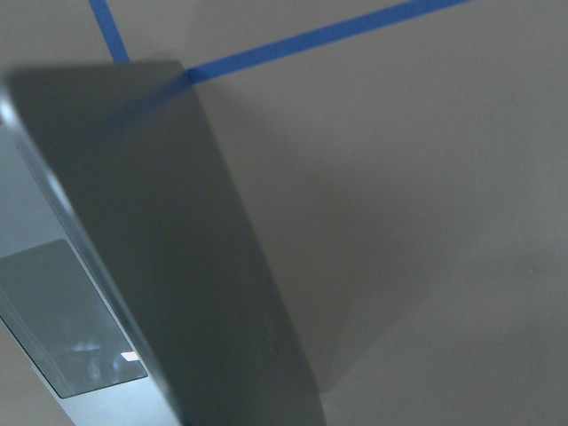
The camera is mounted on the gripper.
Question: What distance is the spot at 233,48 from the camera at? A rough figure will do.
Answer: It's 25cm away.

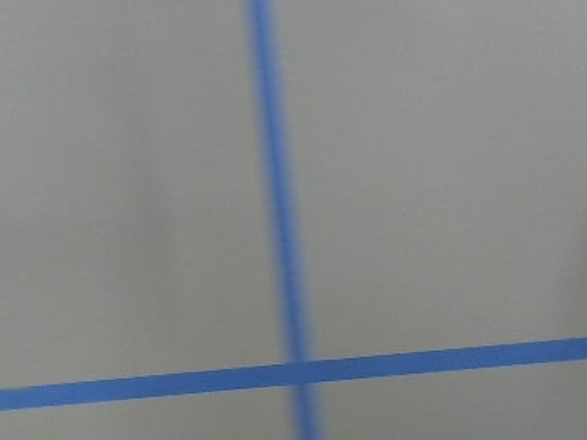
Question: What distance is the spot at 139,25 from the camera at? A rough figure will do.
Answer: It's 36cm away.

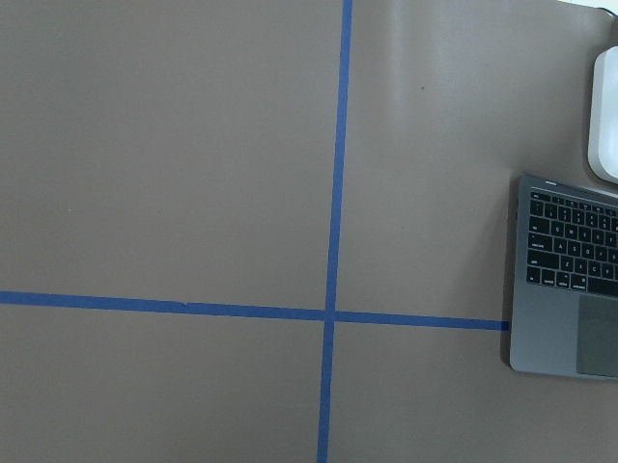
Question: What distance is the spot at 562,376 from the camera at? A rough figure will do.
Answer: It's 48cm away.

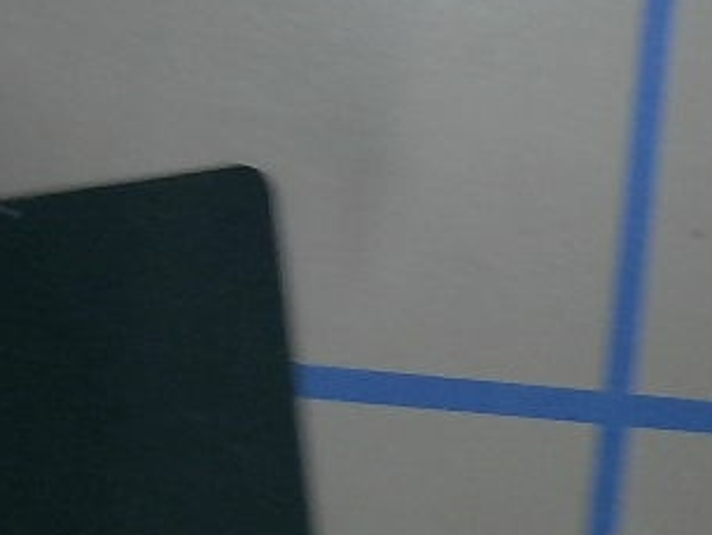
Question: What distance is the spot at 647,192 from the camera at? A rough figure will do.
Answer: It's 34cm away.

